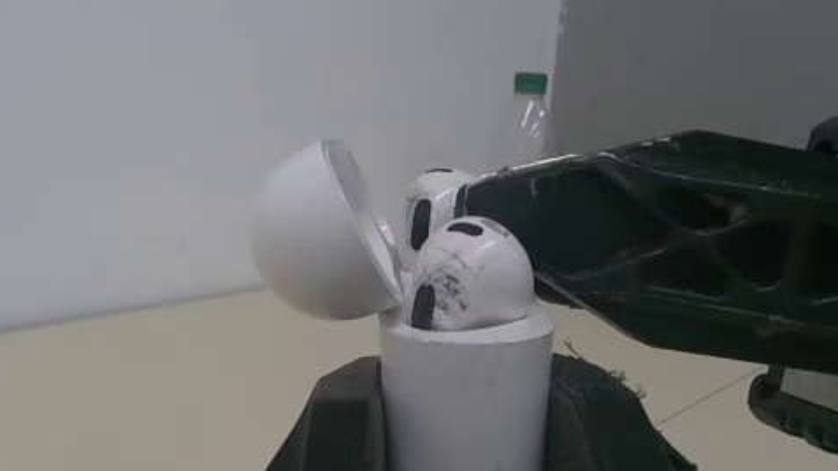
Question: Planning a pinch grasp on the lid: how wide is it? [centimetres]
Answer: 1.5 cm

